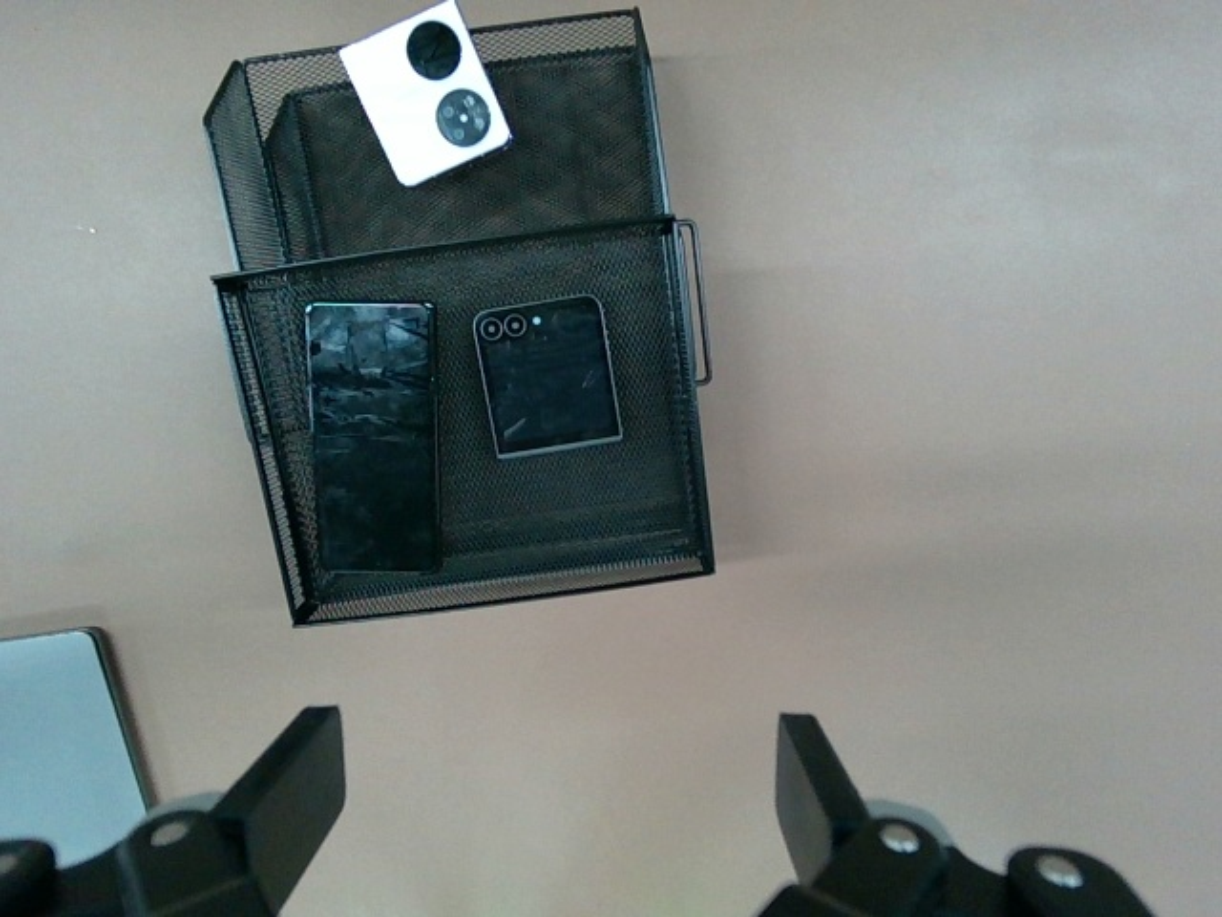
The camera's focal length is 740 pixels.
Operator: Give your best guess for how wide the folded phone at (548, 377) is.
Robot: That'd be about 7.3 cm.
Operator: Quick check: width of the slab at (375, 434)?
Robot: My estimate is 7.0 cm.
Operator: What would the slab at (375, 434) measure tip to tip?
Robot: It measures roughly 15.6 cm.
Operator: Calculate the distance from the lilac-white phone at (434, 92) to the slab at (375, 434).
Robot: It's about 20.5 cm.
